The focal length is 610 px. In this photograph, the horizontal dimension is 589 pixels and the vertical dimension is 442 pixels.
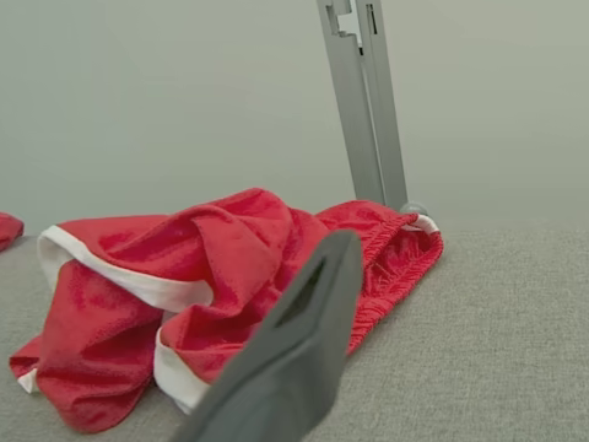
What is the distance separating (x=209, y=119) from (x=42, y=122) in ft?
0.836

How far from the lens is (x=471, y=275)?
1.244 ft

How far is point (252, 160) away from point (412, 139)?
22.7 cm

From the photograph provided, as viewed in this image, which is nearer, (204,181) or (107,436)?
(107,436)

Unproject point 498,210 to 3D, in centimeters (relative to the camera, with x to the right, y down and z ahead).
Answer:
(26.3, -1.2, 76.1)

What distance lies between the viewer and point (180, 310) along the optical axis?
32.6 cm

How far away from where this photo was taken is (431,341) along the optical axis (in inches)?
12.81

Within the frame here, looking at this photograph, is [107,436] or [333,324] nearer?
[333,324]

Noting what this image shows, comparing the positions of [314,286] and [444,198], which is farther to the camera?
[444,198]

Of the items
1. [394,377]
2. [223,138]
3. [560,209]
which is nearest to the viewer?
[394,377]

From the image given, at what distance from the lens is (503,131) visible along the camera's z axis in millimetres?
712

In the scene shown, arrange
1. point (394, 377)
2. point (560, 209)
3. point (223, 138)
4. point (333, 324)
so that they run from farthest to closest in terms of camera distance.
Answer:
point (223, 138) > point (560, 209) > point (394, 377) > point (333, 324)

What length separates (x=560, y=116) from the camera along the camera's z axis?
677 millimetres

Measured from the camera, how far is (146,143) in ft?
2.988

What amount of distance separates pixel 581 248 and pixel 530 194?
14.70 inches

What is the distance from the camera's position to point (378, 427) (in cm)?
28.3

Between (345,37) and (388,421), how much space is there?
0.553 m

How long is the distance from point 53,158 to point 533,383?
85.1cm

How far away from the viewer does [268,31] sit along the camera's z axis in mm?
771

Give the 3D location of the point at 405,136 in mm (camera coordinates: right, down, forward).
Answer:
(139, -106, 765)

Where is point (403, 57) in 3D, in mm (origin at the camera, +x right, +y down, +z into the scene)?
(128, -197, 719)

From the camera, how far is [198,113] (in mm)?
861

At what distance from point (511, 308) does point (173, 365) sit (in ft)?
0.589
